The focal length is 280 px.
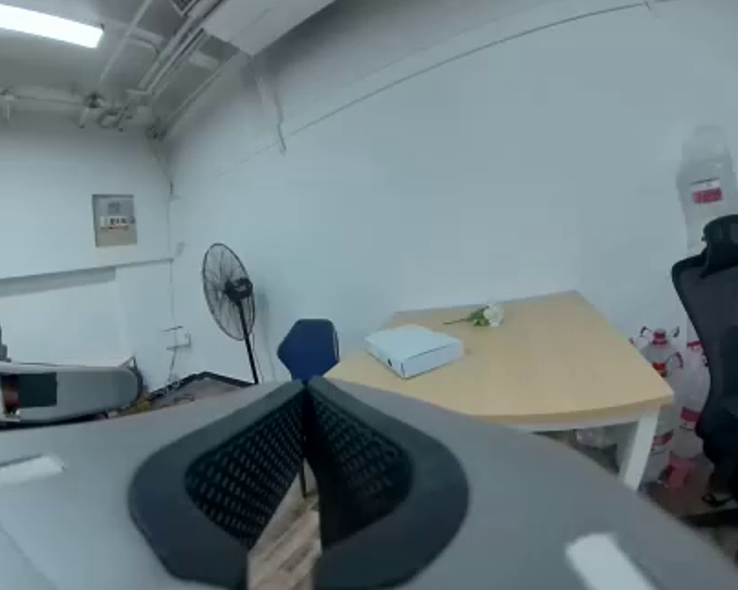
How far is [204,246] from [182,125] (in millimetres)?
1476

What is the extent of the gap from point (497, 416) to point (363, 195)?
142.8cm

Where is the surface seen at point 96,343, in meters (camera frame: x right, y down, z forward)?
(-2.543, 0.590, 1.887)

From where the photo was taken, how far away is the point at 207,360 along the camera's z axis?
2.799 m

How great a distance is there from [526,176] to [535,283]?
552mm

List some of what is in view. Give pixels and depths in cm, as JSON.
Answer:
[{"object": "folder", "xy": [412, 349], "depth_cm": 98.4}]

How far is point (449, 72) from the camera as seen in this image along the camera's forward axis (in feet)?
4.245

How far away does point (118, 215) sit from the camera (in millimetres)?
2032

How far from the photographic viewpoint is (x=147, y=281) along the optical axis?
236.9 cm

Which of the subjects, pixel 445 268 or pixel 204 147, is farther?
pixel 204 147

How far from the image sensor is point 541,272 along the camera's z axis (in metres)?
1.403

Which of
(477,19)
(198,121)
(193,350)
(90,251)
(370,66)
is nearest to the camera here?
(477,19)

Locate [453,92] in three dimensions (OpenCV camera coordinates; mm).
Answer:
(528, -1112, 1322)

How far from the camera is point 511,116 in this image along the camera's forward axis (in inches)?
49.29

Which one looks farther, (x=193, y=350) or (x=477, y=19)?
(x=193, y=350)

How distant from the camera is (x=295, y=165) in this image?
1.824m

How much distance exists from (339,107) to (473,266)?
52.36 inches

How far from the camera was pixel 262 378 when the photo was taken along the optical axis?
8.000ft
